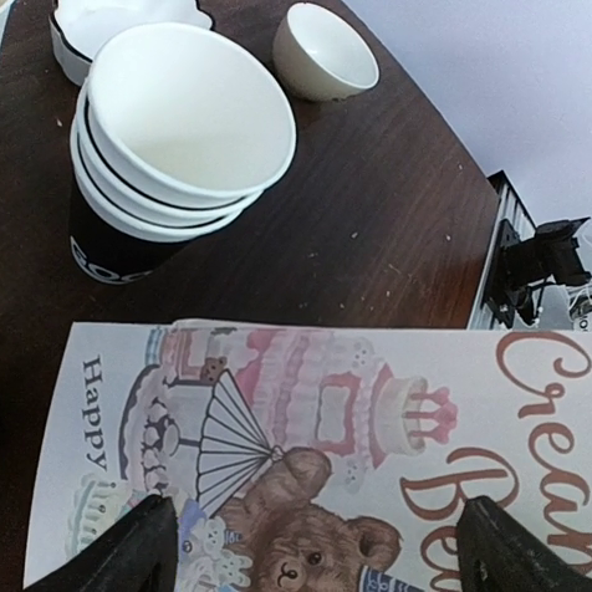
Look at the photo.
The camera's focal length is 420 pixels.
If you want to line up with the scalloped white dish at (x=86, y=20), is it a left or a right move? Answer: left
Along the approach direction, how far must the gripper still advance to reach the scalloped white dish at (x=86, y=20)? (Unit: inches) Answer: 10.4
